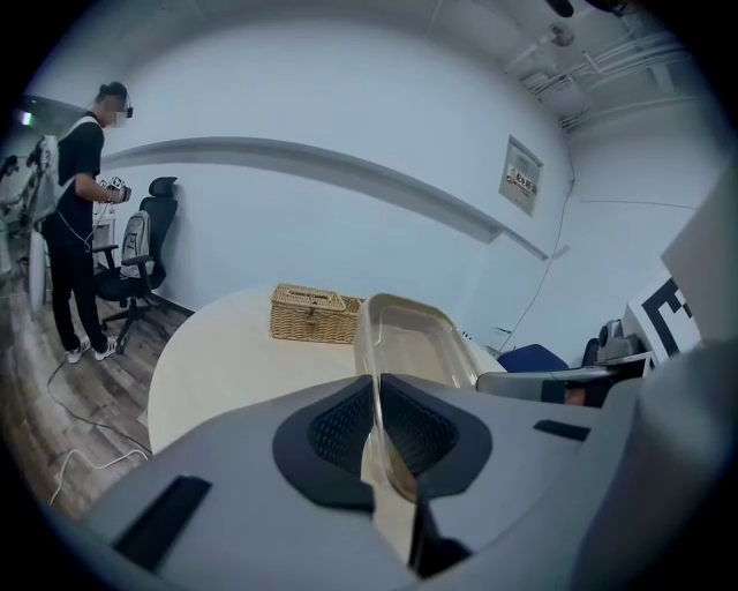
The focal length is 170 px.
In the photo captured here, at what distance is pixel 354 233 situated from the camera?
3.797ft

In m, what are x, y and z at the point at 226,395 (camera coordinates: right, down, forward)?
(-0.228, 0.165, 0.205)

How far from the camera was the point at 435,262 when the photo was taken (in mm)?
1269

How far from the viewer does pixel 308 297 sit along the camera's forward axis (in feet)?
1.388

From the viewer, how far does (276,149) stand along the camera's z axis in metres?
0.916

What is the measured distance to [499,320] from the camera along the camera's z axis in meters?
1.360

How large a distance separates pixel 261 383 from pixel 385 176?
125.5 cm

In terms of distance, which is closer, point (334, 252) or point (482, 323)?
point (334, 252)

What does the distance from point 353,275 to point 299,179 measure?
2.531 feet

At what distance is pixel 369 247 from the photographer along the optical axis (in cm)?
119.4

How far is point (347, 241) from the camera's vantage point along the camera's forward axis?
1168 millimetres

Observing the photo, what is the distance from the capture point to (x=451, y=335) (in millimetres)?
167

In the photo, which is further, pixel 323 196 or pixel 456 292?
pixel 456 292

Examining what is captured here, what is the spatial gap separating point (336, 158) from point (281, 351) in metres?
1.159

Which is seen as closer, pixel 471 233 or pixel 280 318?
pixel 280 318

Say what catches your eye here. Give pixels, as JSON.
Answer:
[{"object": "person", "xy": [82, 219]}, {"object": "container", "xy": [413, 342]}]

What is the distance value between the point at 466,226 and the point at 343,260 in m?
0.981

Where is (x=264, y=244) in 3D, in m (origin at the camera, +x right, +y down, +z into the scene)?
(-0.755, -0.340, 1.113)
